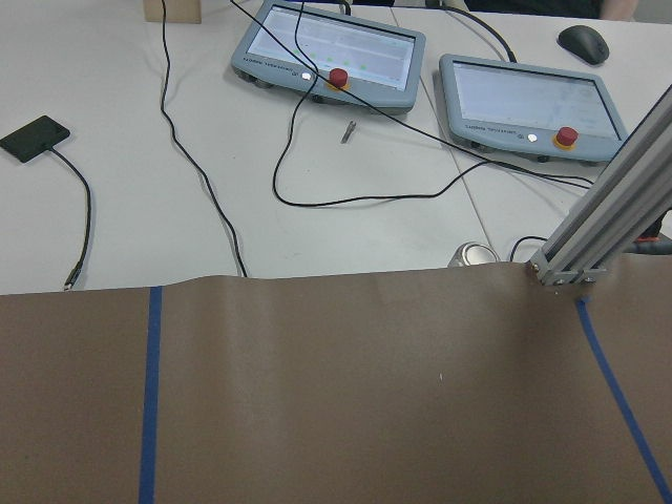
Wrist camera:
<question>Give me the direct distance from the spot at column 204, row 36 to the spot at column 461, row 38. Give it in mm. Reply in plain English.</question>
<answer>A string stretched from the spot at column 204, row 36 to the spot at column 461, row 38 would measure 487 millimeters.</answer>
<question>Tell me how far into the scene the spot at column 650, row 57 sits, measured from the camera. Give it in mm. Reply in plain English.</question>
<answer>The camera sees the spot at column 650, row 57 at a depth of 1018 millimeters.</answer>
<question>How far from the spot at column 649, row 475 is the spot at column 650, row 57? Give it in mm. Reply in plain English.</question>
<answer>As the crow flies, the spot at column 650, row 57 to the spot at column 649, row 475 is 950 millimeters.</answer>
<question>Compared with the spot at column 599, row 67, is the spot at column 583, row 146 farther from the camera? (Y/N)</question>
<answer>N</answer>
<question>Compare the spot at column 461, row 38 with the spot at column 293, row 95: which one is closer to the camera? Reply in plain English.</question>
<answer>Between the spot at column 293, row 95 and the spot at column 461, row 38, the nearer to the camera turns out to be the spot at column 293, row 95.</answer>
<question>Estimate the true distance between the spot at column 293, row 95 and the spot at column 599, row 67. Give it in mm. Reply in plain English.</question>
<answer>Going straight from the spot at column 293, row 95 to the spot at column 599, row 67 covers 629 millimeters.</answer>
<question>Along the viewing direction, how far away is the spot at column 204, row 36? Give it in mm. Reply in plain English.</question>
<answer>The distance from the camera to the spot at column 204, row 36 is 835 millimeters.</answer>
